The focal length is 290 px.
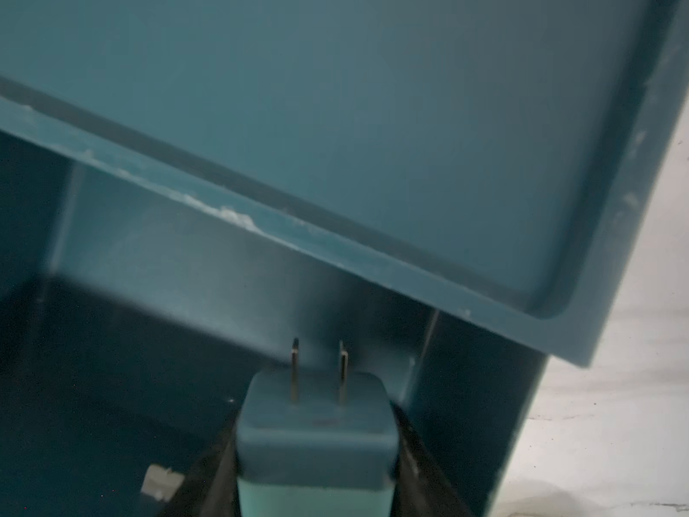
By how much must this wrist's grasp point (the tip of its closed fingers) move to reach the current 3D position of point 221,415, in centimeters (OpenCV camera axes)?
(-6.9, 4.2, 8.1)

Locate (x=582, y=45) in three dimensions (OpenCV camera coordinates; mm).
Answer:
(55, -46, 73)

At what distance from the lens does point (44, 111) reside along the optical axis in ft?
0.181

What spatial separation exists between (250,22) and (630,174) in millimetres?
91

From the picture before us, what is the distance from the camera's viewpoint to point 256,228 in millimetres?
60

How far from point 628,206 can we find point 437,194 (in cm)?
4.1

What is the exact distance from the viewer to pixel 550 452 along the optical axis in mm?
321

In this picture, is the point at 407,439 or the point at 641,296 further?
the point at 641,296

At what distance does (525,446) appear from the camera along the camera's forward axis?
31.8 centimetres

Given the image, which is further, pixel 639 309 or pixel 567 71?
pixel 639 309

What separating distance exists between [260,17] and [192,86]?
0.022m

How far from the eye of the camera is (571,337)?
0.231 feet

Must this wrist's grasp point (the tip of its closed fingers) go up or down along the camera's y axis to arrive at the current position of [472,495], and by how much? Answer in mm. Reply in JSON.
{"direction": "down", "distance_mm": 22}

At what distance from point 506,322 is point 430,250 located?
0.022 meters

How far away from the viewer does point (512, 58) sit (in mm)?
72

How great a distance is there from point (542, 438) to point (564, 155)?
0.348 m

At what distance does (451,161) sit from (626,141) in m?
0.038

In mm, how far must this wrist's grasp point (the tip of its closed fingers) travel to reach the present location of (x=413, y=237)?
65

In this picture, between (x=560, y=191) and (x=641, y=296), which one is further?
(x=641, y=296)

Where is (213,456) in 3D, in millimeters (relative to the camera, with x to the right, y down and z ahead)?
(-32, 45, 68)

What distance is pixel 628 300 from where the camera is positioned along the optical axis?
33.0cm

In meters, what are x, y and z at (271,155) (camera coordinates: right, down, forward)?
(-0.017, -0.022, 0.065)

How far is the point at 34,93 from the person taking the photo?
2.22 inches

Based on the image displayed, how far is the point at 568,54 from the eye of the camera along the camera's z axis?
0.073 meters

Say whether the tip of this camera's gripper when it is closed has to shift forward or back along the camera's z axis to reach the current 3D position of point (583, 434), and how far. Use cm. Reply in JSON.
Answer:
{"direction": "forward", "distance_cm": 23.1}
